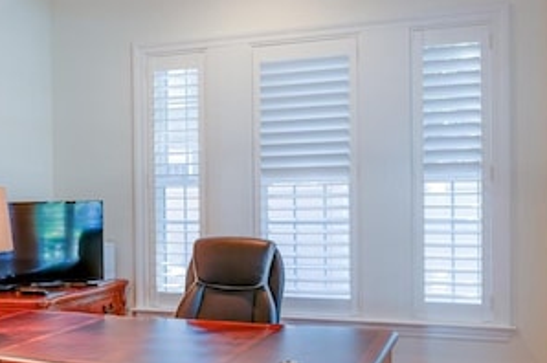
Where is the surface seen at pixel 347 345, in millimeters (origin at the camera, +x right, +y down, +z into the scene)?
(269, 607, 2401)

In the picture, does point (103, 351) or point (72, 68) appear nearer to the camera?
point (103, 351)

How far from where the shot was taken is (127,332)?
263 cm

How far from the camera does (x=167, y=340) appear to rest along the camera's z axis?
250cm

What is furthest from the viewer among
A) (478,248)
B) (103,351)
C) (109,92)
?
(109,92)

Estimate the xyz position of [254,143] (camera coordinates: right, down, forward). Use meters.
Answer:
(-0.14, -0.25, 4.36)

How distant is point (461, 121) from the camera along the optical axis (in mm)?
3966

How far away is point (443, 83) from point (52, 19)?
287cm

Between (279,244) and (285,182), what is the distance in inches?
16.2

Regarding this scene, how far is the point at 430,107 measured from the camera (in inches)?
158

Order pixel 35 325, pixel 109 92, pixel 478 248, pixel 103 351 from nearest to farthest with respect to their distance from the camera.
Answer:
pixel 103 351
pixel 35 325
pixel 478 248
pixel 109 92

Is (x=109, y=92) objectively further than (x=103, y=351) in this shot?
Yes

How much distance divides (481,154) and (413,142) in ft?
1.28

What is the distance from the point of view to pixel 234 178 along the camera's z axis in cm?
440

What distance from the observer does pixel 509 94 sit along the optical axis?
3879 millimetres

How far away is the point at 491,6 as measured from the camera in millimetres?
3932

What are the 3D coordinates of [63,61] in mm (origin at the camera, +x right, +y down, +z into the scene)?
(-1584, -898, 4833)

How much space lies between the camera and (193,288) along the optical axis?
3.28 m

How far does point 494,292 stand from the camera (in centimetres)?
388

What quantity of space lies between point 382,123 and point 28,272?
2399 mm

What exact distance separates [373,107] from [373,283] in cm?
109

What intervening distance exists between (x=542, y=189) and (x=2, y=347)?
298 cm

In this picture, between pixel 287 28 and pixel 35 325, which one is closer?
pixel 35 325
